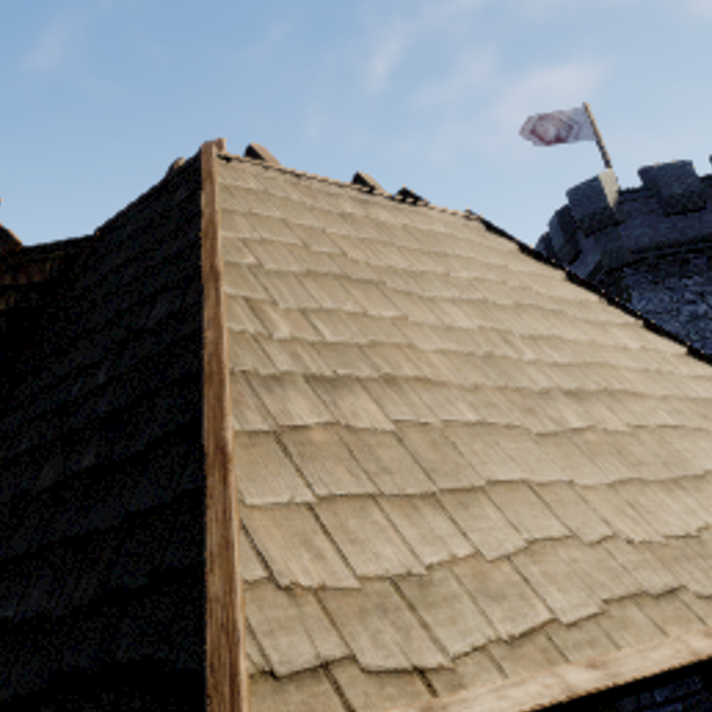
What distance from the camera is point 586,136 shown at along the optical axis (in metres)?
35.3

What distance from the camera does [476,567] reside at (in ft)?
11.3

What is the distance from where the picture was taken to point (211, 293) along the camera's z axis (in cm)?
398

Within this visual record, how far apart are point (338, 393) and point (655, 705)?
1914 millimetres

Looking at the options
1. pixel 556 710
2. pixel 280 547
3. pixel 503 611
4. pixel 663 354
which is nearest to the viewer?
pixel 280 547

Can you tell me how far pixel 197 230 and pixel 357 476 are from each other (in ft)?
6.37

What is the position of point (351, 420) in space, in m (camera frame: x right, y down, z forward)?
(-0.04, 0.24, 3.79)

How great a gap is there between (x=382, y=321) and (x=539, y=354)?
4.18 ft

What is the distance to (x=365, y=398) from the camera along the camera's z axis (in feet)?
13.1

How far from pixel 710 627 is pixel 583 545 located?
0.50 meters

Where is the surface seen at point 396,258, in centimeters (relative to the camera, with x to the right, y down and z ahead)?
(23, -66, 584)

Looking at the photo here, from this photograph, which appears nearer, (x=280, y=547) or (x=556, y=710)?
(x=280, y=547)

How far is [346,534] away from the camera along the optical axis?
3.13 meters

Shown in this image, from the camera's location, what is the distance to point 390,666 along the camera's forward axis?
2.75m

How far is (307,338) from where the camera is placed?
4.23 metres

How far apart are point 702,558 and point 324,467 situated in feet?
6.60

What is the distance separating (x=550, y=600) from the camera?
11.5 feet

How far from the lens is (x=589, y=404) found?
5.42m

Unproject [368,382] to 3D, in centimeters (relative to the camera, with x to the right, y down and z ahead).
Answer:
(3, 9, 418)

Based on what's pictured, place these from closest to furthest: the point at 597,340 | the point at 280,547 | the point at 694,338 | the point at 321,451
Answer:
the point at 280,547, the point at 321,451, the point at 597,340, the point at 694,338

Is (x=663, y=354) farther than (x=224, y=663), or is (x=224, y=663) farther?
(x=663, y=354)

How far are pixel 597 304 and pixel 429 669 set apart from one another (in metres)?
5.14

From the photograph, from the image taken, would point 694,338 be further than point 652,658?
Yes
